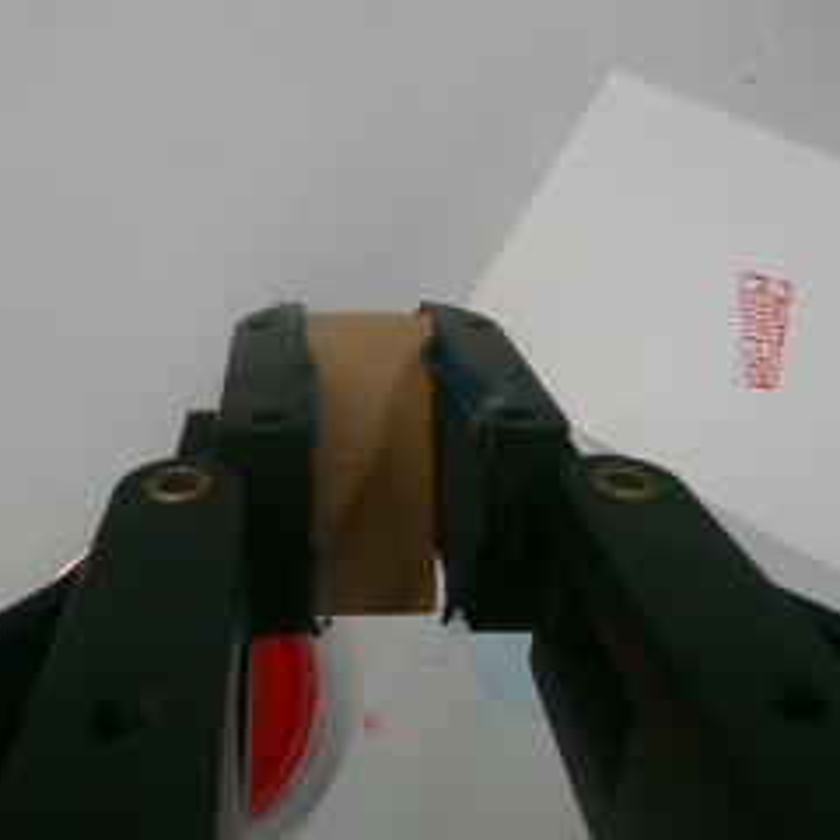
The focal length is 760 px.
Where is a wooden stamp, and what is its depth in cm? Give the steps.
Location: (372, 460)
Edge pixels: (368, 312), (373, 613)
Apparent size = √((373 − 368)² + (613 − 312)²) = 301 px
Real size ≈ 4.1 cm
Depth = focal length × real size ÷ apparent size = 760 × 4.1 ÷ 301 = 10.4 cm
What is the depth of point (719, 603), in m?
0.062
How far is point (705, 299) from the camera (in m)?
0.207
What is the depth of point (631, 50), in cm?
23.1
